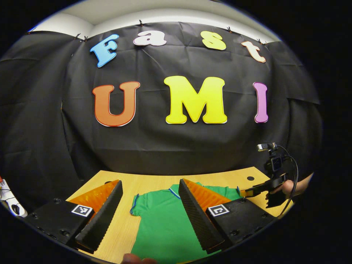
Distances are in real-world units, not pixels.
1. From the spot at pixel column 139, row 199, how far is the spot at pixel column 127, row 222?
6 inches
2. How far is the spot at pixel column 211, row 57 from where the picture was taken?
22 inches
3. How far is the spot at pixel column 171, row 195 to the spot at pixel column 149, row 138?
14 inches
4. Need depth of the spot at pixel column 139, row 199 from the camera.
16 inches
5. depth of the spot at pixel column 171, row 195
18 inches
